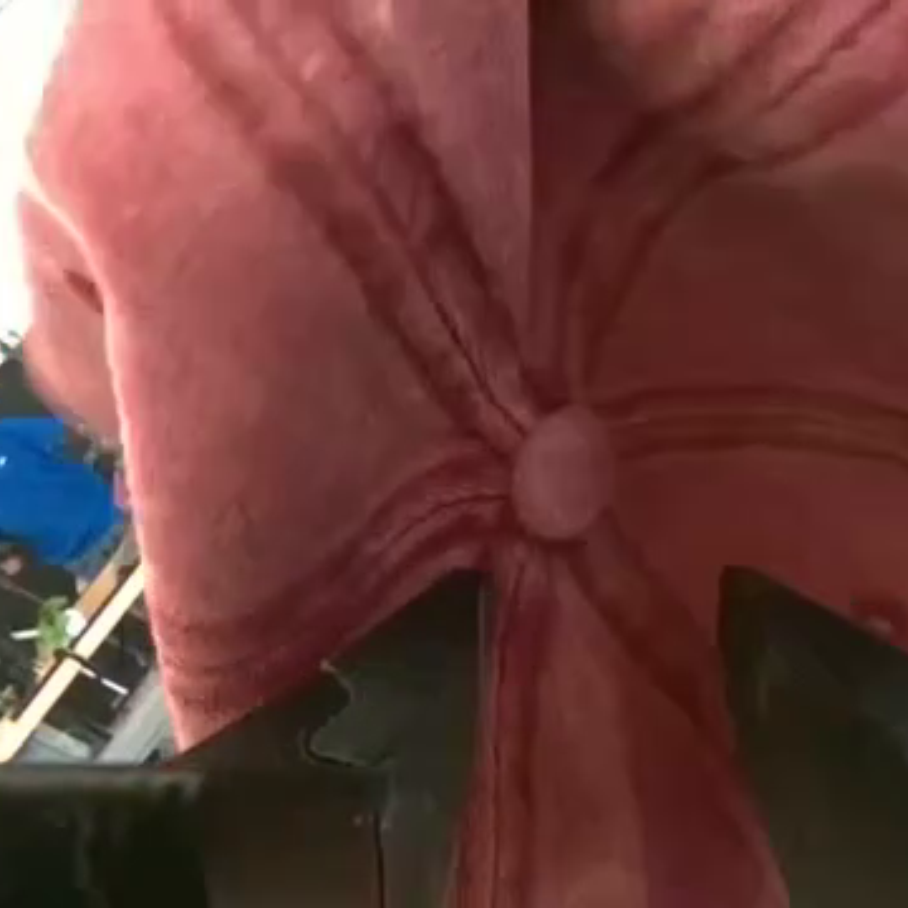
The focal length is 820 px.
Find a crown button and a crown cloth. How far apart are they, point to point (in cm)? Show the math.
Crown button: at (561, 472), depth ≈ 10.6 cm
Crown cloth: at (578, 631), depth ≈ 10.7 cm
Gap across the image ≈ 2.1 cm
Depth gap = 10.7 − 10.6 = 0.1 cm
Distance = √(gap across the image² + depth gap²) = √(2.1² + 0.1²) = 2.1 cm
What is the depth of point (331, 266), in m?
0.086
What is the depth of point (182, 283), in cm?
8.2
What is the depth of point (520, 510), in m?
0.104
